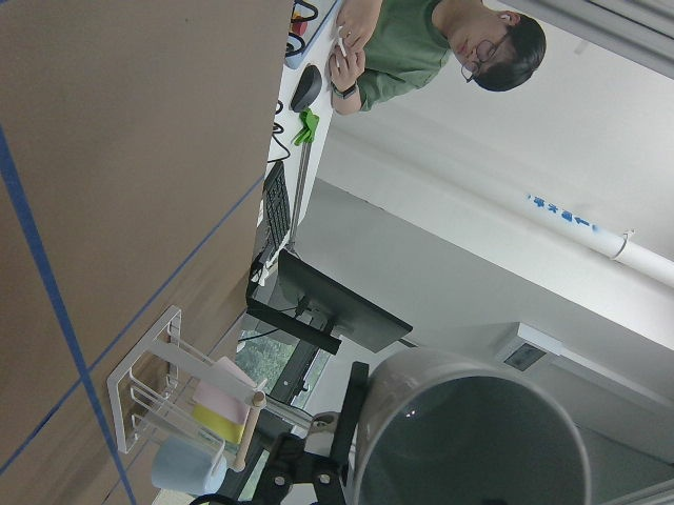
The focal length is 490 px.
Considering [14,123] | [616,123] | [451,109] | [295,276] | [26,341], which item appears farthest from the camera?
[451,109]

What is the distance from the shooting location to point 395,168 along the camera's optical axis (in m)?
2.597

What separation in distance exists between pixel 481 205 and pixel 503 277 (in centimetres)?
40.9

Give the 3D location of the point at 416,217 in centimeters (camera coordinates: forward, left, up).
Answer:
(242.9, -39.2, 18.9)

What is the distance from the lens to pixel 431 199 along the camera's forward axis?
252.7cm

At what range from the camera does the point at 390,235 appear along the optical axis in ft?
8.233

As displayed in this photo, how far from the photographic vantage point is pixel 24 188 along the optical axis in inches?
12.47

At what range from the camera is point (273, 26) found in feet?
1.814

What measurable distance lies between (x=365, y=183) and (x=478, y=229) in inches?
24.22

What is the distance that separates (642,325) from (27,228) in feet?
8.627

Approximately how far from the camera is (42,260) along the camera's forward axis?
0.367 metres

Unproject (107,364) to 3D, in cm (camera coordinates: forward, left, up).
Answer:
(56.0, 26.3, -12.5)

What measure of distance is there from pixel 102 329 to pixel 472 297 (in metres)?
2.281

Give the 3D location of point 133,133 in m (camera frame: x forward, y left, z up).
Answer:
(0.399, 0.167, 0.100)

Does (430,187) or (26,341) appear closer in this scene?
(26,341)

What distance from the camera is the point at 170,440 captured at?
2.058 feet

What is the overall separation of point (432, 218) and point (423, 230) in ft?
0.313

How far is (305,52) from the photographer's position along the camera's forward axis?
2.982ft

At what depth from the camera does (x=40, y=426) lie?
1.568ft

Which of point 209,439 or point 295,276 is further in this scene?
point 295,276

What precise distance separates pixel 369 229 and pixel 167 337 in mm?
1903

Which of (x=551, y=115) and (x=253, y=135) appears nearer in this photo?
(x=253, y=135)

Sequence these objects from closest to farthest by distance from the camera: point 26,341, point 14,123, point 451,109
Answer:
point 14,123
point 26,341
point 451,109
